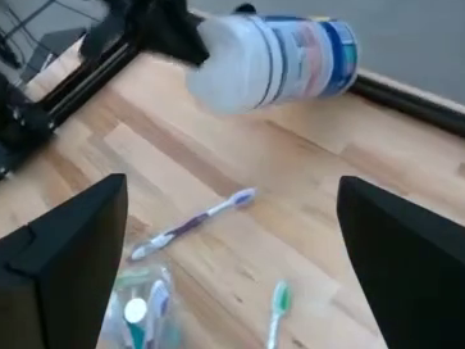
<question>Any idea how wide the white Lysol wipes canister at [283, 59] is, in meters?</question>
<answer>Probably around 0.105 meters.</answer>
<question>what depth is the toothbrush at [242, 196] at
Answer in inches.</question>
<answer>20.6 inches, roughly.</answer>
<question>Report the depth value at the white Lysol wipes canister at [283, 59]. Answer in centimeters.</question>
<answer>About 46.3 centimeters.</answer>
